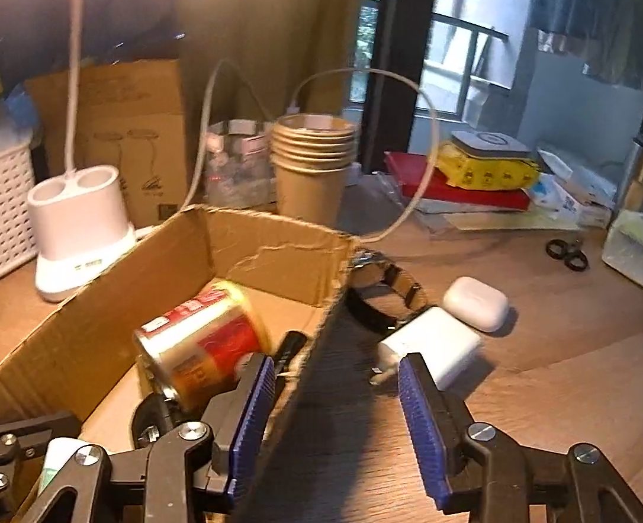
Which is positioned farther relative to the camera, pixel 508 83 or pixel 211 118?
pixel 508 83

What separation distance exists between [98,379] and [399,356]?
0.605 feet

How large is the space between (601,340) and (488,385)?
0.146 m

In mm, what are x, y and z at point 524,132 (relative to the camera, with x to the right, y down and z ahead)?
(1298, -834, 1982)

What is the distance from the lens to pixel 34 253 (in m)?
0.279

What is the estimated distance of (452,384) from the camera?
22.3 cm

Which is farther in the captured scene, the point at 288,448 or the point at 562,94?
the point at 562,94

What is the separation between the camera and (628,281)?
13.11 inches

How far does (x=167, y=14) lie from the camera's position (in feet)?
0.999

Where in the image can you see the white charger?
[436, 347]

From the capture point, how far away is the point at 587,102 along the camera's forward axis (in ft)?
5.711

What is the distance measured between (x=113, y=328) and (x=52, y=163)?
22.1 centimetres

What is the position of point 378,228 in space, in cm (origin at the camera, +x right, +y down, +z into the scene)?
(6.0, -3.5, 38.3)

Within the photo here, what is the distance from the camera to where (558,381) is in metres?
0.223

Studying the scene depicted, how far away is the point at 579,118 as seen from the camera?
1.861 meters

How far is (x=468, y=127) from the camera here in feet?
6.622

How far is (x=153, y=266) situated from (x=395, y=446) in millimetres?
186
